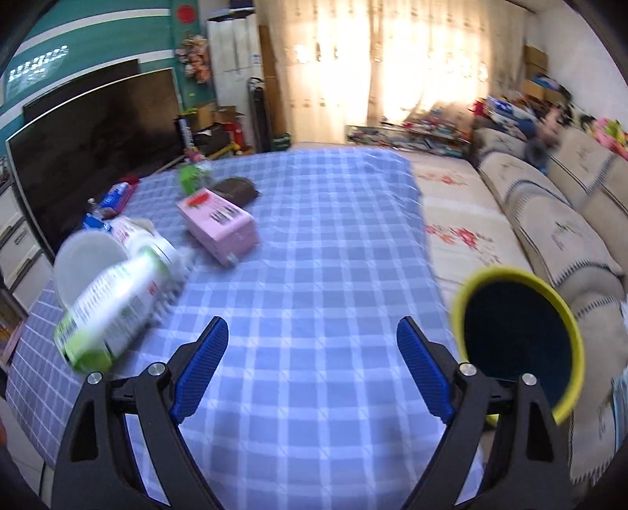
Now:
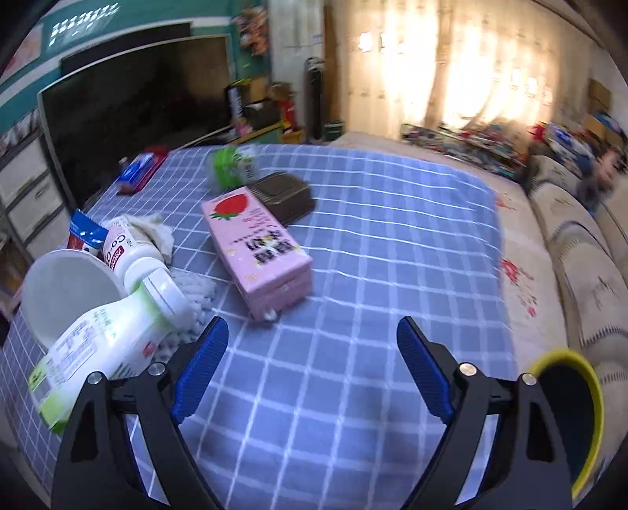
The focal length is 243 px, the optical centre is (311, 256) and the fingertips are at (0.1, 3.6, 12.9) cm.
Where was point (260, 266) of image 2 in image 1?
[223, 227]
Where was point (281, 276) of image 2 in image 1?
[236, 229]
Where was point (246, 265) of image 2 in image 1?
[213, 228]
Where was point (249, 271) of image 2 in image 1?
[215, 230]
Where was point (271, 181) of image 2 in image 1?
[224, 184]
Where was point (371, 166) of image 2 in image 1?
[299, 160]
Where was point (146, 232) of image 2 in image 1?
[141, 225]
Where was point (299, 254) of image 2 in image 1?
[245, 215]
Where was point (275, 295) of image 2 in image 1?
[234, 243]
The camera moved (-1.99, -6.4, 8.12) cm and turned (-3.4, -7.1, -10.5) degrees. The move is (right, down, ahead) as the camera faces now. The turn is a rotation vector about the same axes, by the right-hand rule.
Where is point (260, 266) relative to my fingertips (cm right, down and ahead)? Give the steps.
In image 1: (223, 227)
Lens distortion: too large to triangulate
Estimated depth ≈ 15.3 cm
Right of the camera = (x − centre x) × depth ÷ focal length = (260 − 311) × 15.3 ÷ 243 = -3.2 cm
Down from the camera = (y − centre y) × depth ÷ focal length = (266 − 256) × 15.3 ÷ 243 = 0.6 cm
From the fingertips = (right, down, depth) − fingertips = (-3.2, 0.6, 15.3) − (0.1, 3.6, 12.9) = (-3.3, -3.0, 2.4) cm
Would the fingertips close on that exact spot? no
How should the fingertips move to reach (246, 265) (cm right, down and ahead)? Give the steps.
In image 1: (213, 228)
Lens distortion: too large to triangulate
Estimated depth ≈ 15.4 cm
Right of the camera = (x − centre x) × depth ÷ focal length = (246 − 311) × 15.4 ÷ 243 = -4.1 cm
Down from the camera = (y − centre y) × depth ÷ focal length = (265 − 256) × 15.4 ÷ 243 = 0.6 cm
From the fingertips = (right, down, depth) − fingertips = (-4.1, 0.6, 15.4) − (0.1, 3.6, 12.9) = (-4.2, -3.0, 2.5) cm
Would the fingertips close on that exact spot? no
